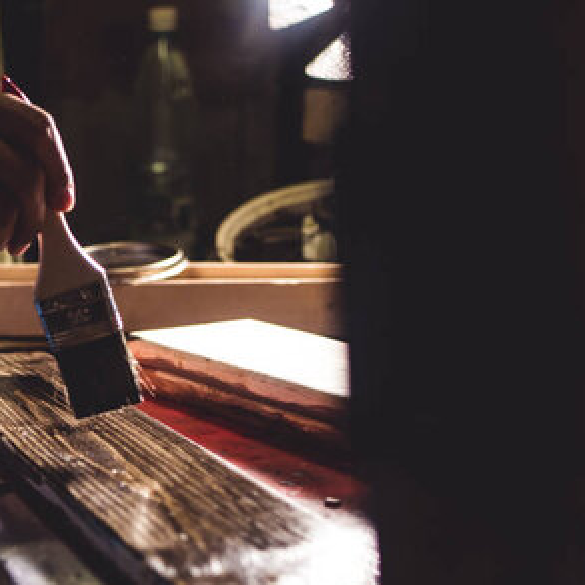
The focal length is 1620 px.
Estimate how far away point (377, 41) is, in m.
0.57
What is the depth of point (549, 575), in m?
0.56
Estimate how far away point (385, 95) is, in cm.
57.3
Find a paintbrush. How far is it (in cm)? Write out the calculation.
Position in the image: (79, 317)
Edges: (7, 77), (111, 409)
Size in pixels = sqrt((111 - 7)^2 + (409 - 77)^2) = 348 px
Real size: about 20.0 cm
Distance from the camera = focal length * real size / size in pixels = 1620 * 20.0 / 348 = 93.1 cm
